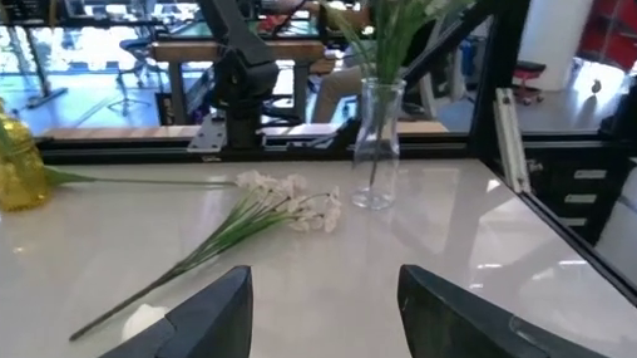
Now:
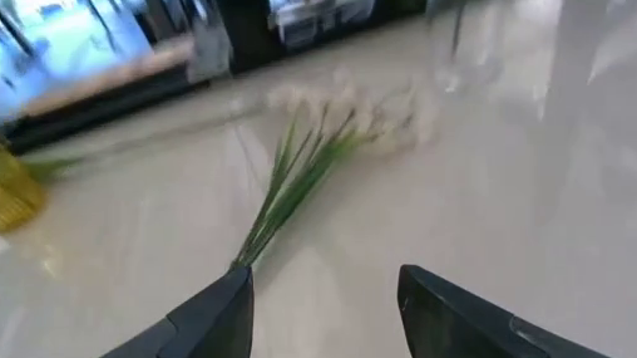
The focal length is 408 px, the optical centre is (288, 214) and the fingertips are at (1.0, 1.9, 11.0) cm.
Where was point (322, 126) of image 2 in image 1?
[266, 200]
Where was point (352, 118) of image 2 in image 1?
[287, 201]
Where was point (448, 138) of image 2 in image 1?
[348, 234]
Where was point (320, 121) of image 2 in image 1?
[265, 196]
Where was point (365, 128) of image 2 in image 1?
[293, 210]
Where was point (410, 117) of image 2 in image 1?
[325, 213]
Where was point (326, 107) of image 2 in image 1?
[271, 189]
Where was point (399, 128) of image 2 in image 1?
[316, 217]
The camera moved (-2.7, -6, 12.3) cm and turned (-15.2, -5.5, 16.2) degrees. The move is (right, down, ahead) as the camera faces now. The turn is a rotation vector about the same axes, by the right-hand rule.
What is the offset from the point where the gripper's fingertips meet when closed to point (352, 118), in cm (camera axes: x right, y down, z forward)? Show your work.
In image 1: (287, 201)
Lens distortion: small
Corrected for the turn = (287, 201) rotated by (15.2, 5.5, -16.2) degrees = (307, 85)
Parallax in x = 307 - 352 = -45 px
Pixels from centre = 307 - 288 = 19 px
Depth = (focal length * move right - pixels from centre * move ahead) / parallax = (408 * (-2.7) - 19 * 12.3) / (-45) = (-1101.6 - 233.7) / (-45) = -1335.3 / (-45) = 29.7 cm
Right of the camera = (x - centre x) * depth / focal length = (352 - 288) * 29.7 / 408 = 4.7 cm
Down from the camera = (y - centre y) * depth / focal length = (118 - 214) * 29.7 / 408 = -7.0 cm
Offset = (right, down, depth) - fingertips = (4.7, -7.0, 29.7) - (1.0, 1.9, 11.0) = (3.7, -8.9, 18.7) cm
Between the fingers? no
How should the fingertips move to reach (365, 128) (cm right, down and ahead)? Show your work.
In image 1: (293, 210)
Lens distortion: small
Corrected for the turn = (293, 210) rotated by (15.2, 5.5, -16.2) degrees = (316, 93)
Parallax in x = 316 - 365 = -49 px
Pixels from centre = 316 - 288 = 28 px
Depth = (focal length * move right - pixels from centre * move ahead) / parallax = (408 * (-2.7) - 28 * 12.3) / (-49) = (-1101.6 - 344.4) / (-49) = -1446 / (-49) = 29.5 cm
Right of the camera = (x - centre x) * depth / focal length = (365 - 288) * 29.5 / 408 = 5.6 cm
Down from the camera = (y - centre y) * depth / focal length = (128 - 214) * 29.5 / 408 = -6.2 cm
Offset = (right, down, depth) - fingertips = (5.6, -6.2, 29.5) - (1.0, 1.9, 11.0) = (4.6, -8.1, 18.5) cm
Between the fingers? no
